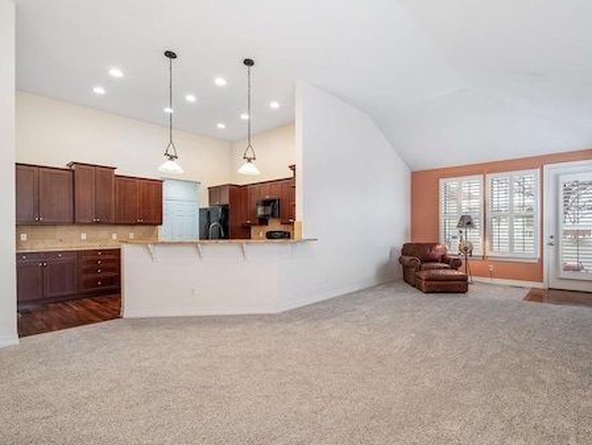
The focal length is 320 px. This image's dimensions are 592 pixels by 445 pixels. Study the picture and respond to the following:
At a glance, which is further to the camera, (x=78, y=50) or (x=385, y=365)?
(x=78, y=50)

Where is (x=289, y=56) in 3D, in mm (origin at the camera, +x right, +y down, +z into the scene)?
(-41, -2251, 4337)

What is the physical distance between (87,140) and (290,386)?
6391 mm

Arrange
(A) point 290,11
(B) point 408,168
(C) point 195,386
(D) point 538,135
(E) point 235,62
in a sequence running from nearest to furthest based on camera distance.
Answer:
(C) point 195,386, (A) point 290,11, (E) point 235,62, (D) point 538,135, (B) point 408,168

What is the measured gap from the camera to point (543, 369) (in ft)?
8.06

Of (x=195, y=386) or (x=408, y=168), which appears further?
(x=408, y=168)

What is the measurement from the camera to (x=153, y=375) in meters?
2.84

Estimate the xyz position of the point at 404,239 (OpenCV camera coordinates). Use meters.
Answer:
(2.80, 0.43, 7.74)

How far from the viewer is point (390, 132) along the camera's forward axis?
270 inches

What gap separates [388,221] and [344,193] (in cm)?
180

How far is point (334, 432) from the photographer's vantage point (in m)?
1.88

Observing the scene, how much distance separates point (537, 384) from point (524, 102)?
4369 millimetres

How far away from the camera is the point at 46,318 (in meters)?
4.94

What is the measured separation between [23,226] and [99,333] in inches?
134

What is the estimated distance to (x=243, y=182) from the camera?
28.2 feet

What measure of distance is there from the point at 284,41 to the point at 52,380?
410 cm

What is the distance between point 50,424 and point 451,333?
351cm

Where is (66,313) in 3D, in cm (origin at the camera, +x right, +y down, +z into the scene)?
(-326, 132, 521)

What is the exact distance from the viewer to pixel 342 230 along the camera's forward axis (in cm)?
580

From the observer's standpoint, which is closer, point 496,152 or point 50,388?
point 50,388

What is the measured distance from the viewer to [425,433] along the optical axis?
1783 millimetres

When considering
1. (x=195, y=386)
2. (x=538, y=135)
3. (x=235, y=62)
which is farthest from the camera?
(x=538, y=135)

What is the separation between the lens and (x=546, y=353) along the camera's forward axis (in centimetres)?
276
